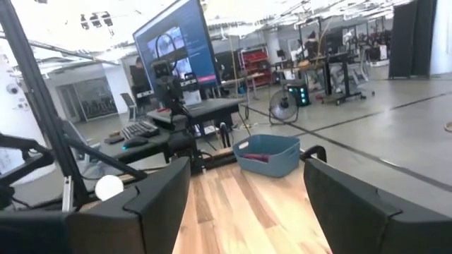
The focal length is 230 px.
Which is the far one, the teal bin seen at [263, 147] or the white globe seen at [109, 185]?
the teal bin
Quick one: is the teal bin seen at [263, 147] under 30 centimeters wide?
yes
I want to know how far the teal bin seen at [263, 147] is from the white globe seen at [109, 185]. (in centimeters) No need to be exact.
51 centimeters
